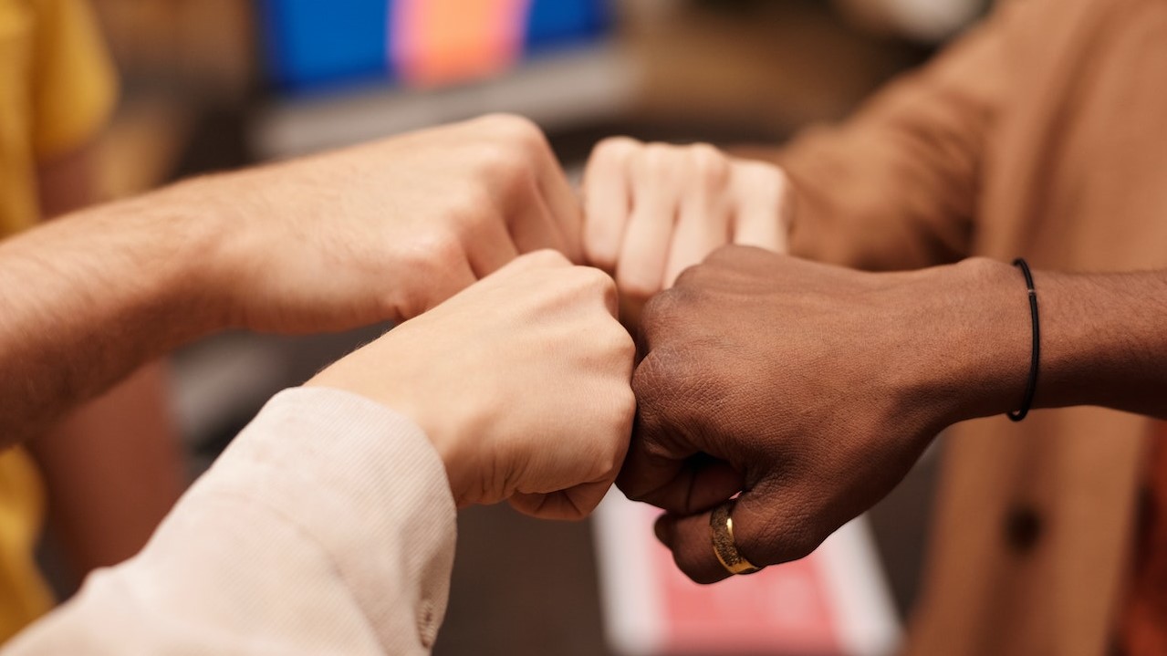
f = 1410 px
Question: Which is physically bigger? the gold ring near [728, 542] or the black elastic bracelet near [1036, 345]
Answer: the black elastic bracelet

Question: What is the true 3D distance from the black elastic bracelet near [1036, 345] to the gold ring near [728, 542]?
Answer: about 5.0 in

